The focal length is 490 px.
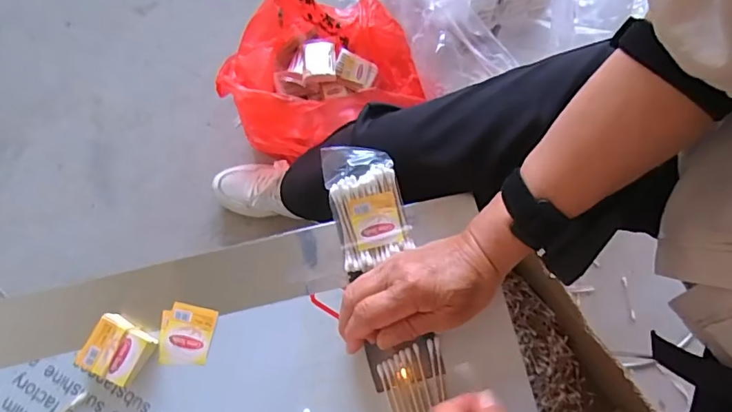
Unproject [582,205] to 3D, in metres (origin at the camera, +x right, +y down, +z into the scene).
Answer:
(0.152, 0.000, 0.342)

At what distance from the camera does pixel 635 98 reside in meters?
0.294

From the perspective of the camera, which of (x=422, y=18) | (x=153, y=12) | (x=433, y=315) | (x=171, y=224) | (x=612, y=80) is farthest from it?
(x=153, y=12)

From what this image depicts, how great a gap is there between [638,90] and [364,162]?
212 mm

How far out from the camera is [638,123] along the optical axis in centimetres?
30.0

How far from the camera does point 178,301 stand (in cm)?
41.4

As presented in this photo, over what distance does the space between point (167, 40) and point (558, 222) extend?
0.903 m

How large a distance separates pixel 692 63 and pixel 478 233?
17.9 cm

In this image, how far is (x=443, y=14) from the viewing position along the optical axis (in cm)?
79.2

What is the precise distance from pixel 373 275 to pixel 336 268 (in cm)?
5.1

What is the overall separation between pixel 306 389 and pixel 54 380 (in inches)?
8.16

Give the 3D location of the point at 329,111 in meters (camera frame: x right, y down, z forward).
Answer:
(-0.061, -0.156, 0.807)

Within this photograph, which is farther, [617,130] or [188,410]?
[188,410]

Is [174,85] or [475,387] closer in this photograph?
[475,387]

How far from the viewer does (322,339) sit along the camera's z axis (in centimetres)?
40.7

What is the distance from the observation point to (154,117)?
0.921 metres

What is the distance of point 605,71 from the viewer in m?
0.310

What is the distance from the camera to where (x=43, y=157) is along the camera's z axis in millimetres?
934

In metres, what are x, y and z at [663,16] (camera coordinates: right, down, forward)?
(0.157, -0.100, 0.256)

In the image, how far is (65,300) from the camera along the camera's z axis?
1.364 feet

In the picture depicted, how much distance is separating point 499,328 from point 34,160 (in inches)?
36.95

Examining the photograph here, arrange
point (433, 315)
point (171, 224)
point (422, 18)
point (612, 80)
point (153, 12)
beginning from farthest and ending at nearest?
point (153, 12), point (171, 224), point (422, 18), point (433, 315), point (612, 80)
